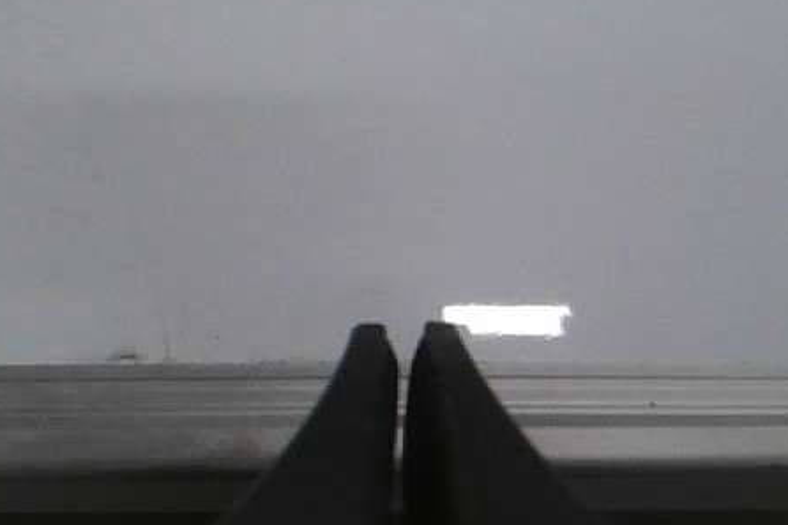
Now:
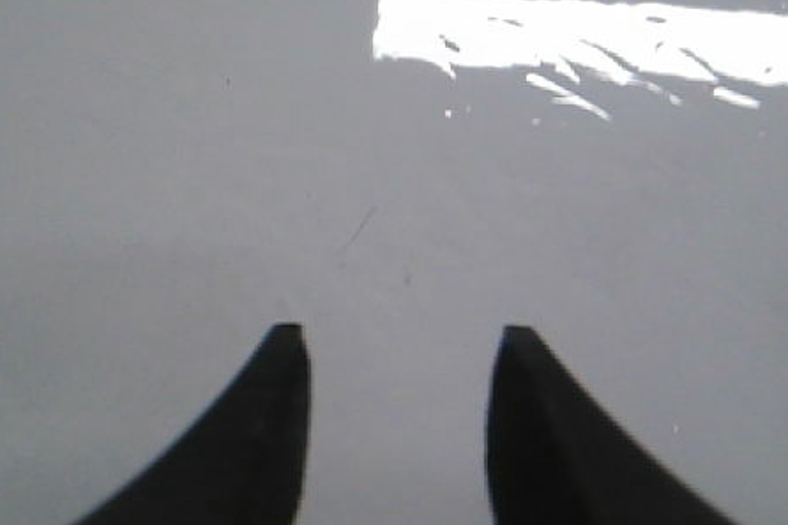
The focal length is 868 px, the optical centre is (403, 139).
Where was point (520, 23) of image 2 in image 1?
out of view
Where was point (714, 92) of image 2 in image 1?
out of view
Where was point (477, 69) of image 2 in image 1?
out of view
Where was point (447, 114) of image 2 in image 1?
out of view
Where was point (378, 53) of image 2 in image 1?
out of view
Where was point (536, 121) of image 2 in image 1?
out of view
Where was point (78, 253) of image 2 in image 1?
out of view
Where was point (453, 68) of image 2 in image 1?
out of view
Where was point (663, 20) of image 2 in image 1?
out of view
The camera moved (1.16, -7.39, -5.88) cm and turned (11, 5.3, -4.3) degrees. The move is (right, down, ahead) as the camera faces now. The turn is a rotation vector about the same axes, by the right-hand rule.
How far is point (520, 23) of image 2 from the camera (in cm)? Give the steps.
In image 1: out of view, so can't triangulate
Depth by eye ≈ 27.6 cm
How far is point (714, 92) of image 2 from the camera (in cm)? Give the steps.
In image 1: out of view, so can't triangulate
Depth by eye ≈ 27.6 cm
